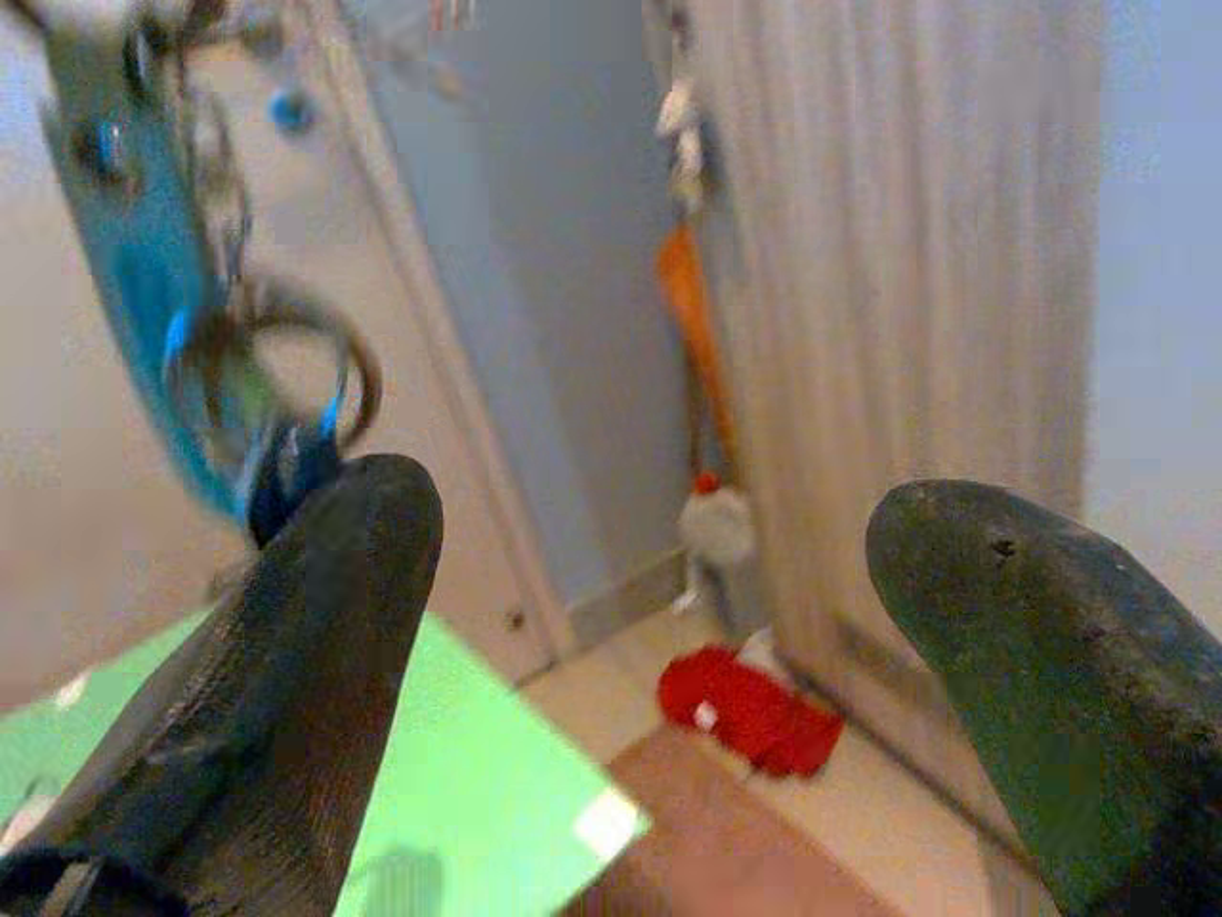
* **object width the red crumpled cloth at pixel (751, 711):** 119 mm
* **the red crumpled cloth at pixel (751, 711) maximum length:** 265 mm
